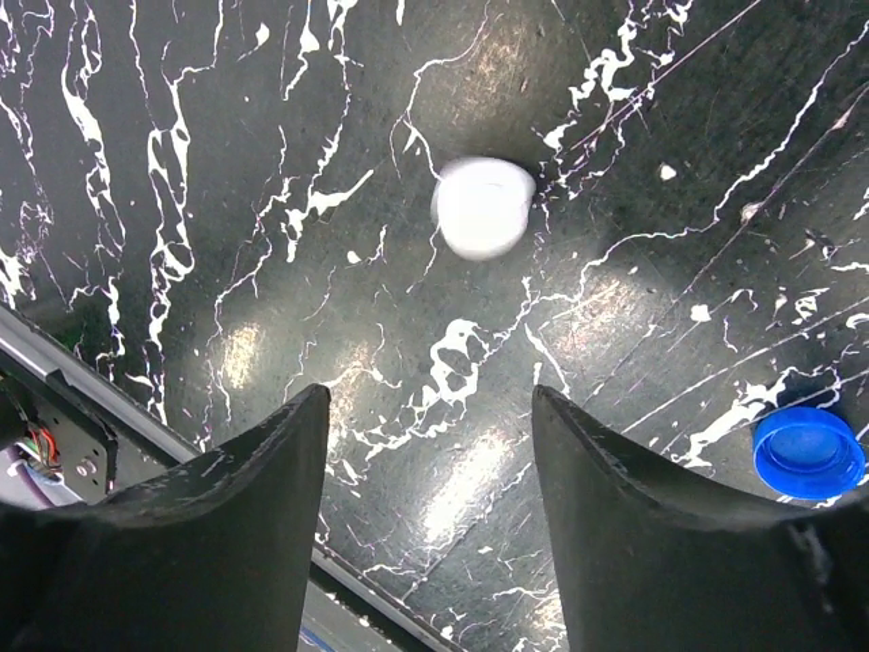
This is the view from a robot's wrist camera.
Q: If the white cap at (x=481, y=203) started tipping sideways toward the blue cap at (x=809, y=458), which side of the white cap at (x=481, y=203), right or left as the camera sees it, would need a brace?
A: right
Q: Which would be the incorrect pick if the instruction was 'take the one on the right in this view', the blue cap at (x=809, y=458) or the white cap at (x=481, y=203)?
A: the white cap
